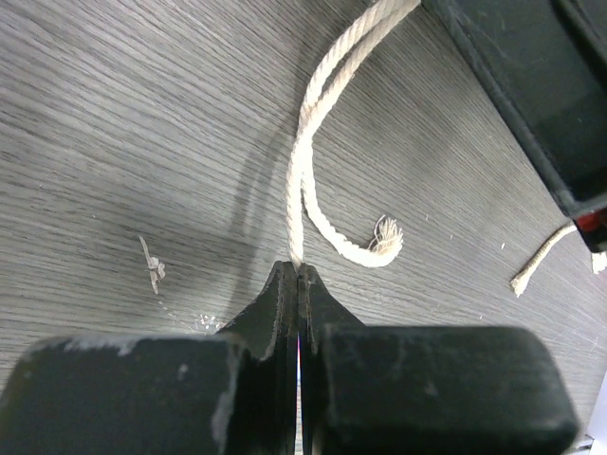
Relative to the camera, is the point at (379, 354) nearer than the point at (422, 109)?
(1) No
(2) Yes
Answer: 2
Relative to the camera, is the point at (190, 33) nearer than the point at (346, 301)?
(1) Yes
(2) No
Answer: 1
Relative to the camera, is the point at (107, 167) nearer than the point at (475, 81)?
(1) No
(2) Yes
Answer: 2
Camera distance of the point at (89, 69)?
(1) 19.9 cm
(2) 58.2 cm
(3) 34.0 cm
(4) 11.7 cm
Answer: 4
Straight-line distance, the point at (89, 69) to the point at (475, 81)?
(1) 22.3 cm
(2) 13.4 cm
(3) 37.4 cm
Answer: 1
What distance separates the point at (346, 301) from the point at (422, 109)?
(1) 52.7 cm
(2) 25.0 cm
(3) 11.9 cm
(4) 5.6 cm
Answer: 3
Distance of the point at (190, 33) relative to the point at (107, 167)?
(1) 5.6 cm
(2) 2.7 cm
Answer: 1
